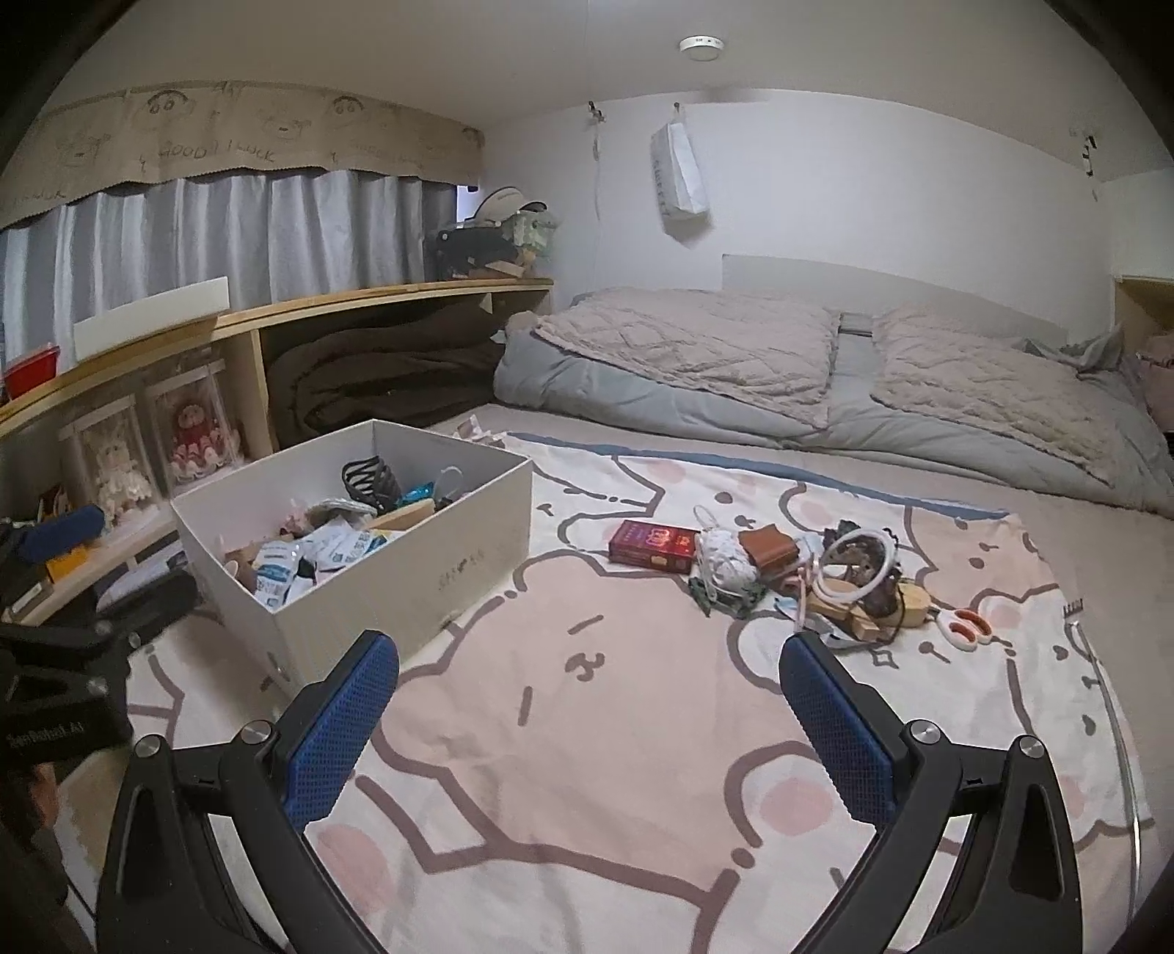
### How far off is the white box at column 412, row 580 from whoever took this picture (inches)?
I'd say 12.9 in.

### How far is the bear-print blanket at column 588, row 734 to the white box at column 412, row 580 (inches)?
Roughly 6.9 in in a straight line.

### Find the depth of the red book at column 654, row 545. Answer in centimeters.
It's roughly 45.7 cm from the lens.

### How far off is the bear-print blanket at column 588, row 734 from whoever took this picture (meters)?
The camera is 0.271 m from the bear-print blanket at column 588, row 734.

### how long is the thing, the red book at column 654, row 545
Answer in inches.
Around 3.5 in, longest side.

